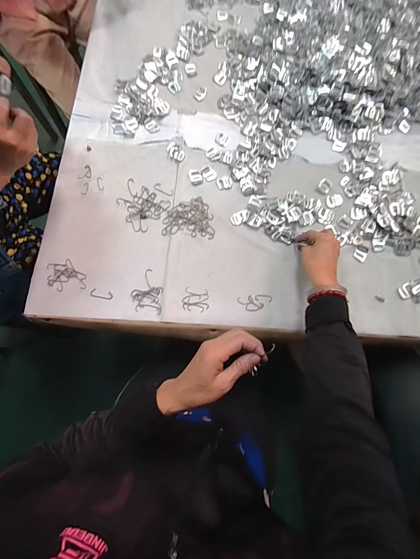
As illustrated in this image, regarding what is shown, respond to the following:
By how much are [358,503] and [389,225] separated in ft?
1.673

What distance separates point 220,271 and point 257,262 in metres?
0.078

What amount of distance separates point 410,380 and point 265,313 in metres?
0.391

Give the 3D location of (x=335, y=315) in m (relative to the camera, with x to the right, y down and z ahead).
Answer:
(0.202, 0.059, 0.434)

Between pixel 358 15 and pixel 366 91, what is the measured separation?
27.4cm

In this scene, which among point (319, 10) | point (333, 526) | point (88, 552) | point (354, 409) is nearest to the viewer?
point (88, 552)

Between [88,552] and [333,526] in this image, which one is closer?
[88,552]

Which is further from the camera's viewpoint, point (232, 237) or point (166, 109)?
point (166, 109)

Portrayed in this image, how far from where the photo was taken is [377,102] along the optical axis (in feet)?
2.049

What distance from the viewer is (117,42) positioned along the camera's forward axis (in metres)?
0.690

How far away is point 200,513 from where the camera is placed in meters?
0.278

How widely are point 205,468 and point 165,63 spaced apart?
854 mm

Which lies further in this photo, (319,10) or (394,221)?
(319,10)

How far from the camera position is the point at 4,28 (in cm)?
83.3

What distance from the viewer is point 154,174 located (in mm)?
588

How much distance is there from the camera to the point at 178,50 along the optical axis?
2.250ft

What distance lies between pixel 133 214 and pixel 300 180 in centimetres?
37.5

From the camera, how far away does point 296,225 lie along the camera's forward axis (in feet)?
1.858

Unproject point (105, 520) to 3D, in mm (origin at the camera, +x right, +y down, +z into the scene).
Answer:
(-82, 188, 210)

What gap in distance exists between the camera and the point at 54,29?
0.855 metres

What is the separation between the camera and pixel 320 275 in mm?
457

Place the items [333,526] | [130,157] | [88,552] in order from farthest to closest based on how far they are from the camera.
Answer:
[130,157]
[333,526]
[88,552]

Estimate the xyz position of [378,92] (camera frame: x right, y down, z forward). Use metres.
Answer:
(0.390, -0.433, 0.621)
